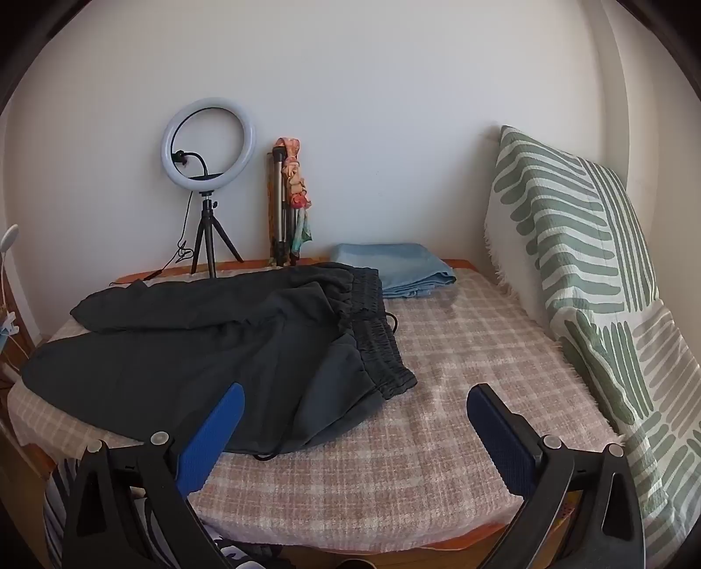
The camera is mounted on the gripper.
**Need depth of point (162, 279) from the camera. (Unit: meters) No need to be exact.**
0.62

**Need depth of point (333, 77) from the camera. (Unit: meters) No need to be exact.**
0.49

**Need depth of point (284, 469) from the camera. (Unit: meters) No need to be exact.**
0.23

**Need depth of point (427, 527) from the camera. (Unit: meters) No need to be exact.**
0.18

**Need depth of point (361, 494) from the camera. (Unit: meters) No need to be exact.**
0.21

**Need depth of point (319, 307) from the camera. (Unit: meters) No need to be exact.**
0.44

